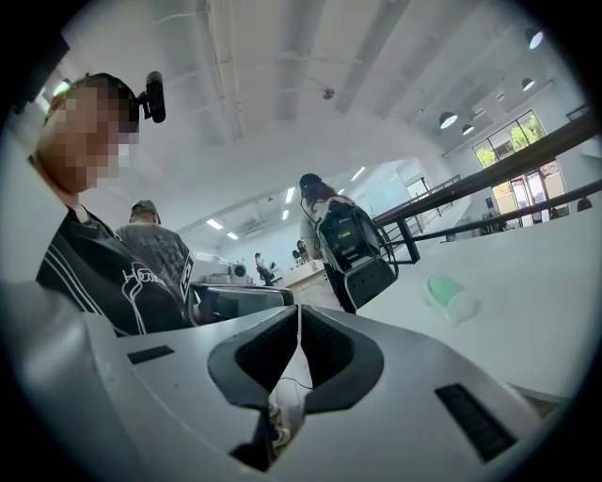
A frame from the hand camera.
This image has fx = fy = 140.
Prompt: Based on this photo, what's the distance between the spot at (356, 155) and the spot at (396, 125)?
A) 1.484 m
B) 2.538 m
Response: B) 2.538 m

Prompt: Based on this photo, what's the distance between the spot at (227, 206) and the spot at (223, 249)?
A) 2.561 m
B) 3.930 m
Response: B) 3.930 m

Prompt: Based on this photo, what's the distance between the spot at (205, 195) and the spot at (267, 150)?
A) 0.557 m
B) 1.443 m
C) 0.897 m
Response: B) 1.443 m

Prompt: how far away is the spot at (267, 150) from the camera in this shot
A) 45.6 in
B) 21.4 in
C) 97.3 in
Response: C) 97.3 in

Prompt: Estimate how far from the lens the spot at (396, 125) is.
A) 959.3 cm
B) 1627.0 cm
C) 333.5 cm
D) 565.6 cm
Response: C) 333.5 cm

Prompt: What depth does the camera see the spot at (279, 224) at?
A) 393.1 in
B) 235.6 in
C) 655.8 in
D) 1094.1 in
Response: B) 235.6 in

